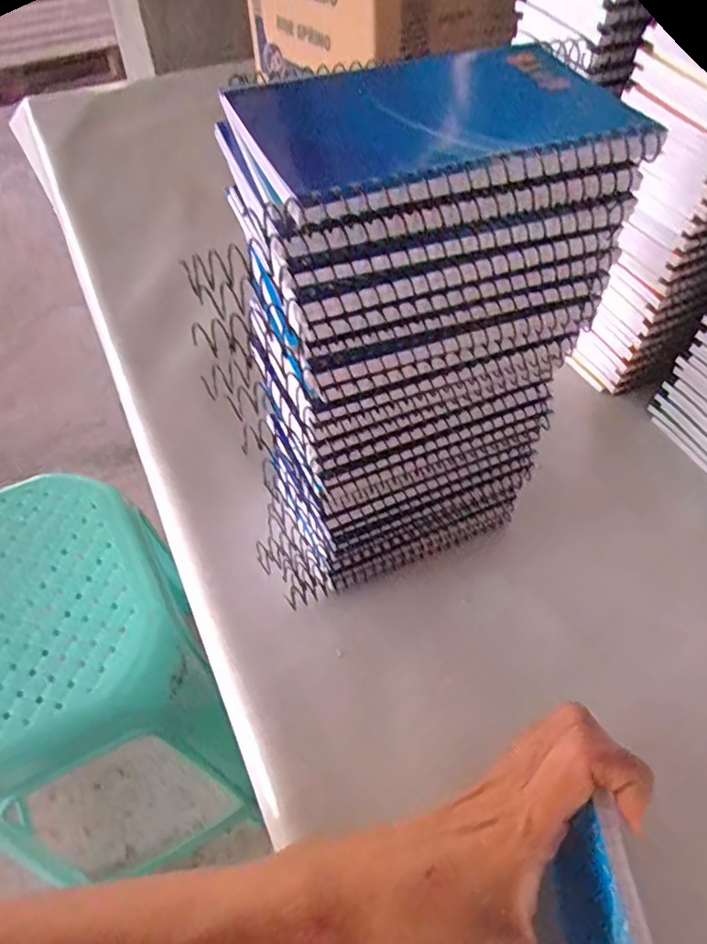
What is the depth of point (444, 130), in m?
0.20
